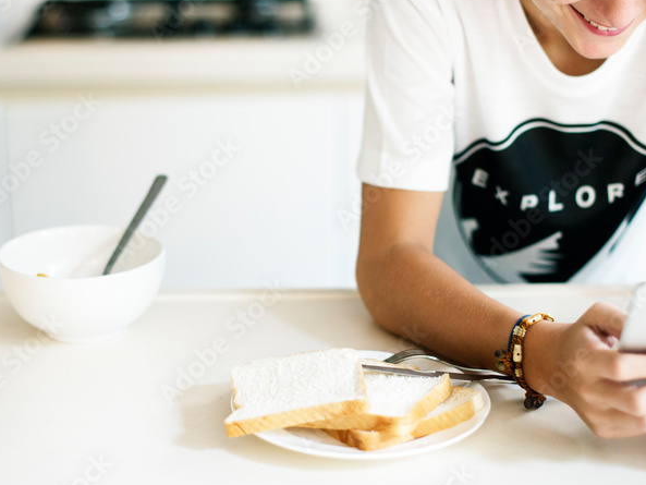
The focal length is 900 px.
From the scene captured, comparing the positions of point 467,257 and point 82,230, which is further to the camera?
point 467,257

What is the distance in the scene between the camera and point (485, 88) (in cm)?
115

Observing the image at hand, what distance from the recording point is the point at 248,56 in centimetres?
194

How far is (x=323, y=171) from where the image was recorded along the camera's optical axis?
77.6 inches

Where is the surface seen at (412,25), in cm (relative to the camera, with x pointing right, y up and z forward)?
(11, 26, 109)

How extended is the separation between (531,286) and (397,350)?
8.9 inches

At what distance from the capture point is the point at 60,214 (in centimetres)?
196

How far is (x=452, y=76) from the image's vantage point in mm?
1159

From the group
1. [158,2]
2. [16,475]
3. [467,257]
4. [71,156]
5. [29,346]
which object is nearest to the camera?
[16,475]

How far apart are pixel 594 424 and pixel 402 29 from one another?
20.8 inches

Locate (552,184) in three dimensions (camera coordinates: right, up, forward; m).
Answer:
(0.31, 0.08, 1.22)

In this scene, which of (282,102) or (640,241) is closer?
(640,241)

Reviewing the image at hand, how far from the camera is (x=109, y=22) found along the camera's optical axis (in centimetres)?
214

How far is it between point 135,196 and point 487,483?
136cm

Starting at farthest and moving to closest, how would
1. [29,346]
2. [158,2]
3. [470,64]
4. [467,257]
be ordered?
[158,2]
[467,257]
[470,64]
[29,346]

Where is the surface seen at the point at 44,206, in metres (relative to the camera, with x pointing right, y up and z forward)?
(-0.61, 0.08, 1.95)

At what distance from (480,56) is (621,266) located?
402 mm

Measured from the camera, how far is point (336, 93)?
1958 mm

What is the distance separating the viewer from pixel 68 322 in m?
0.92

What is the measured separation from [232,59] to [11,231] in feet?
2.04

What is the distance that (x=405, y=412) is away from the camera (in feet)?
2.60

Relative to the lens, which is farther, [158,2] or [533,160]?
[158,2]

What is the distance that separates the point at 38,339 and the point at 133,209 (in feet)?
3.40
